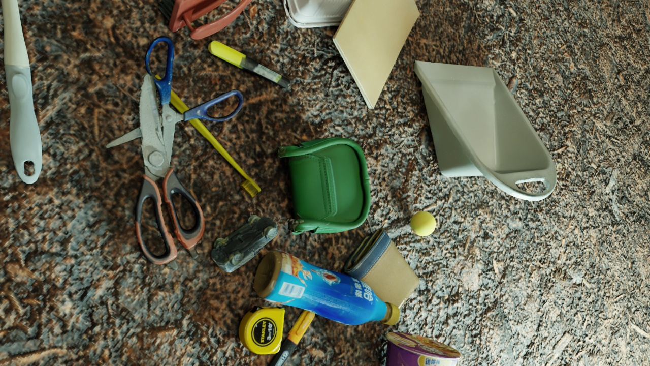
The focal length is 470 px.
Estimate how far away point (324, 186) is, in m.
0.604
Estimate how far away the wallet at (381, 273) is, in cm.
70.8
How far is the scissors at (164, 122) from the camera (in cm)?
55.0
